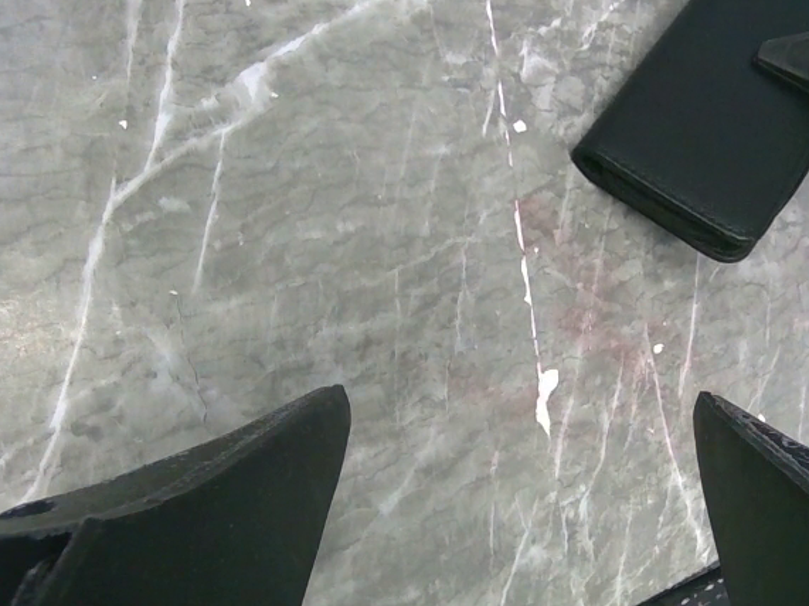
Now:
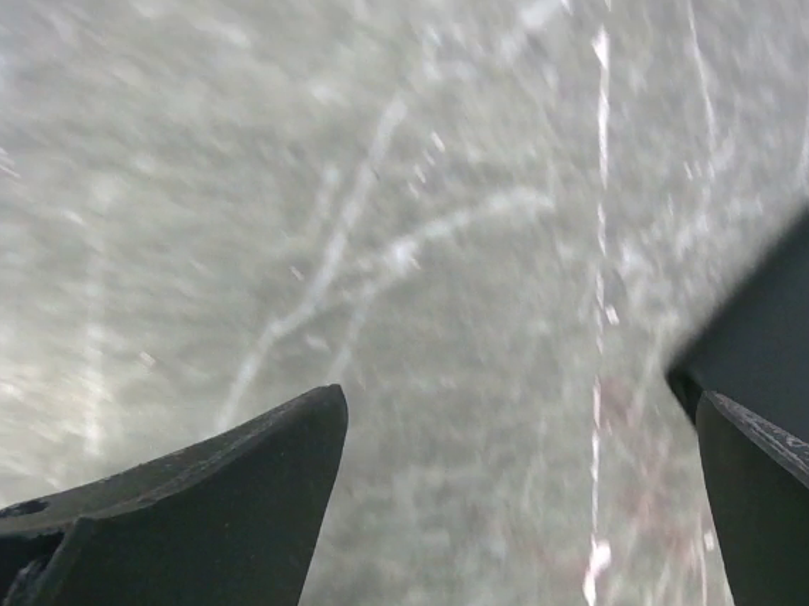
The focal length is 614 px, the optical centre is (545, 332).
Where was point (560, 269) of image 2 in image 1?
[450, 80]
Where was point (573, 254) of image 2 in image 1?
[462, 59]
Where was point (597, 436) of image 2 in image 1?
[524, 261]
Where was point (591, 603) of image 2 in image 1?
[546, 428]
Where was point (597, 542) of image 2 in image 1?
[542, 368]
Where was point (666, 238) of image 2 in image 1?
[569, 29]
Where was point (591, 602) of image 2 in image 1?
[546, 426]
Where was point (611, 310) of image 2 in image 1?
[518, 121]
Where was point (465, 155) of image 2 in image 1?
out of view
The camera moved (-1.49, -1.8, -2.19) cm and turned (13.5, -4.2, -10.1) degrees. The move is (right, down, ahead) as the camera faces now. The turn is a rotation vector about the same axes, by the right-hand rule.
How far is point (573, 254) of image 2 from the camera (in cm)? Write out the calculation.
Match in image 1: (462, 59)
Lens distortion: small
With the camera's turn undone = (462, 59) rotated by (-13.5, 4.2, 10.1) degrees = (545, 213)
Disparity in y = 213 - 254 = -41 px
Pixels from centre = 213 - 332 = -119 px
Depth = (focal length · move down - pixels from centre · move ahead) / disparity = (614 · (-1.8) - (-119) · (-2.19)) / (-41) = (-1105.2 - 260.61) / (-41) = -1365.81 / (-41) = 33.3 cm
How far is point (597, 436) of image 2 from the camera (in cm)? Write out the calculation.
Match in image 1: (524, 261)
Lens distortion: small
With the camera's turn undone = (524, 261) rotated by (-13.5, 4.2, 10.1) degrees = (569, 407)
Disparity in y = 407 - 436 = -29 px
Pixels from centre = 407 - 332 = 75 px
Depth = (focal length · move down - pixels from centre · move ahead) / disparity = (614 · (-1.8) - 75 · (-2.19)) / (-29) = (-1105.2 - (-164.25)) / (-29) = -940.95 / (-29) = 32.4 cm
